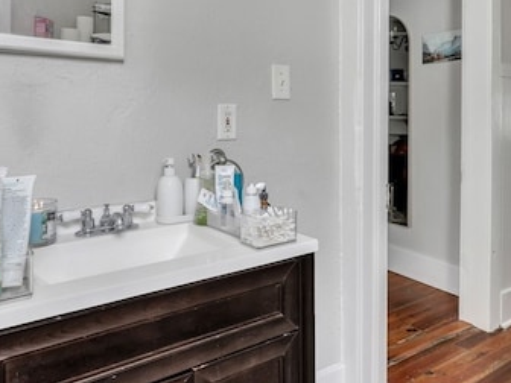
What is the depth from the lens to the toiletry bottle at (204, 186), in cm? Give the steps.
Edge pixels: (206, 158), (202, 225)
Real size across the line of sight ~ 20.3 cm
Size in the image = sqrt((206 - 202)**2 + (225 - 158)**2) = 67 px
Focal length ~ 450 px
Distance = focal length * real size / size in the image = 450 * 20.3 / 67 = 136.3 cm
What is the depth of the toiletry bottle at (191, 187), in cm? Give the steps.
Edge pixels: (194, 153), (189, 218)
Real size across the line of sight ~ 19.4 cm
Size in the image = sqrt((194 - 189)**2 + (218 - 153)**2) = 65 px
Distance = focal length * real size / size in the image = 450 * 19.4 / 65 = 134.3 cm
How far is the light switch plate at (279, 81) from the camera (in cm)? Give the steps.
Edge pixels: (281, 63), (281, 100)
Real size across the line of sight ~ 12.9 cm
Size in the image = 100 - 63 = 37 px
Distance = focal length * real size / size in the image = 450 * 12.9 / 37 = 156.9 cm
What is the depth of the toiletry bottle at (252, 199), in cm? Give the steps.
Edge pixels: (251, 184), (251, 213)
Real size across the line of sight ~ 7.9 cm
Size in the image = 213 - 184 = 29 px
Distance = focal length * real size / size in the image = 450 * 7.9 / 29 = 122.6 cm
